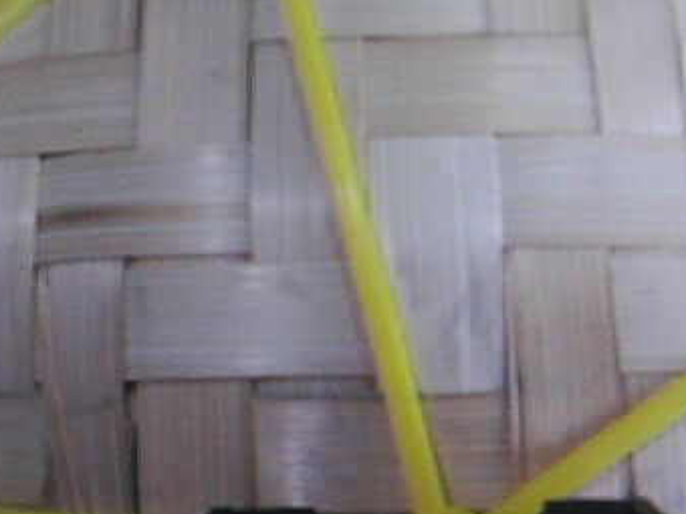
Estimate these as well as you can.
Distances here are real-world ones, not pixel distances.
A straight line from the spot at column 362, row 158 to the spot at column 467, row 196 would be 0.015 m long.
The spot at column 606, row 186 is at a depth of 0.133 m.
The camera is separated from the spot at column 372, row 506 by 0.128 m.
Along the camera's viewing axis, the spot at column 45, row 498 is 0.139 m out.
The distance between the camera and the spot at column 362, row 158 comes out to 0.135 m.
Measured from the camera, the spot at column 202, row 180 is 0.138 m away.
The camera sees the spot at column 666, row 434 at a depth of 0.128 m.
